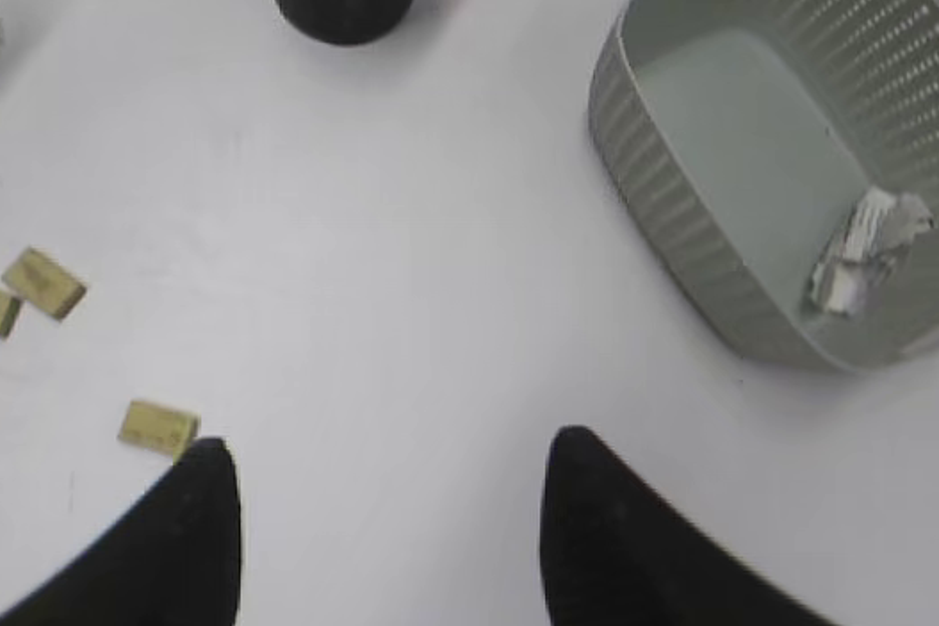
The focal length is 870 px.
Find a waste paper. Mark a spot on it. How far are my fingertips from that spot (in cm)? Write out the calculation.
Where the fingertips would meet: pixel (396, 502), depth ~ 12.1 cm
Waste paper: pixel (865, 248), depth ~ 45.2 cm
Ahead = object depth - fingertip depth = 45.2 - 12.1 = 33.1 cm
Right of the fingertips ~ 23.7 cm
Down from the fingertips ~ -6.2 cm
Total distance = sqrt(ahead**2 + right**2 + down**2) = sqrt(33.1**2 + 23.7**2 + (-6.2)**2) = 41.2 cm
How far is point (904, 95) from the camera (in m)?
0.441
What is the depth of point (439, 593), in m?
0.434
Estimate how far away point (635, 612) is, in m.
0.085
